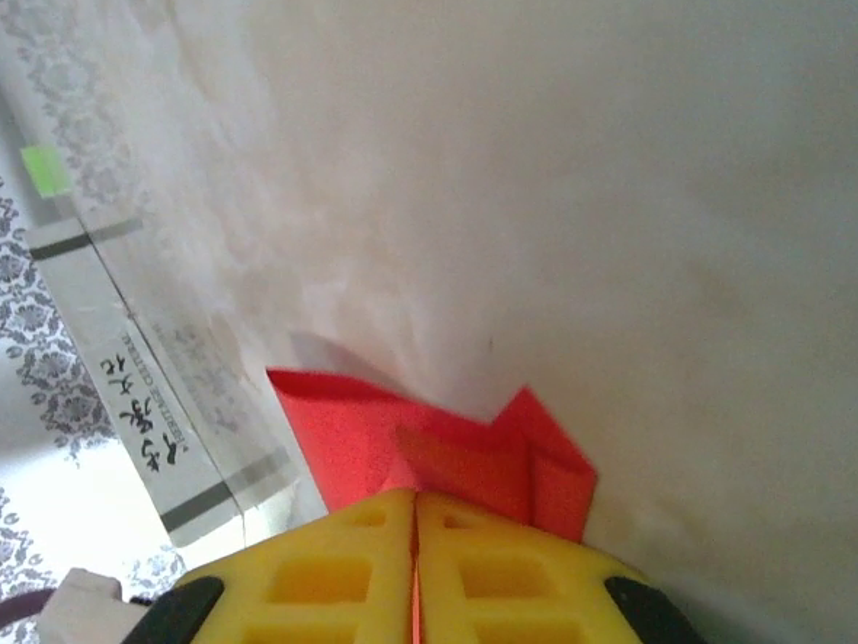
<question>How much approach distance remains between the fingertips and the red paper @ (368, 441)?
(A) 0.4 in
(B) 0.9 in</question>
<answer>(A)</answer>
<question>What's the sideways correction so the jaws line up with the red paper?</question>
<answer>left by 0.4 in</answer>
